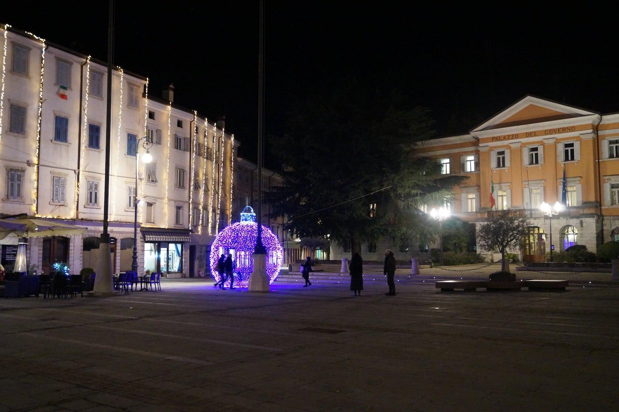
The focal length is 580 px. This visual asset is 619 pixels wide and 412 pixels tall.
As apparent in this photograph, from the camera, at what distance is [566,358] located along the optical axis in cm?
877

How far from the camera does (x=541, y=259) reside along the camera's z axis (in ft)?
159

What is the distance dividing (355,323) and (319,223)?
32496mm

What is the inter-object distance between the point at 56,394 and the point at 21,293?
1665 cm

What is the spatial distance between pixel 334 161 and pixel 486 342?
35041 millimetres

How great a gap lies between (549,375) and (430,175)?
40316mm

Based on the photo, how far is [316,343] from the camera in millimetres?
10344

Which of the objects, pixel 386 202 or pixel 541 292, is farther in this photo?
pixel 386 202

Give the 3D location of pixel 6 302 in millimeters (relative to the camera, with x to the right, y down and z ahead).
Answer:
(-10214, 3240, 19391)

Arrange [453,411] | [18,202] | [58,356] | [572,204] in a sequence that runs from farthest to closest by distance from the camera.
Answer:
[572,204] → [18,202] → [58,356] → [453,411]

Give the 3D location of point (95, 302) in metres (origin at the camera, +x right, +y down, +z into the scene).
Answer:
(-7.03, 3.19, 18.92)

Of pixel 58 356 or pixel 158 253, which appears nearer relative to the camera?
pixel 58 356

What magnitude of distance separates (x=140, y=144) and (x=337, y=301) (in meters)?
25.5

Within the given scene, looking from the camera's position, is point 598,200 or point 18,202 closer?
point 18,202

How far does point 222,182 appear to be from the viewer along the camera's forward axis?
5272 centimetres

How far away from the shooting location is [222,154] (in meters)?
52.4

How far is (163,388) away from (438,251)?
4909 centimetres

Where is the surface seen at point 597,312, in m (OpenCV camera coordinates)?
(7.72, 2.85, 15.43)

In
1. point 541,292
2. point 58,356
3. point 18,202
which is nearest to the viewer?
point 58,356

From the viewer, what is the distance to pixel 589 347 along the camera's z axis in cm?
977

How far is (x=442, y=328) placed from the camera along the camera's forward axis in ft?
40.1

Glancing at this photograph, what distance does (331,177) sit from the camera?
4466 cm

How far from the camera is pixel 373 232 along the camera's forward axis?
44406 millimetres
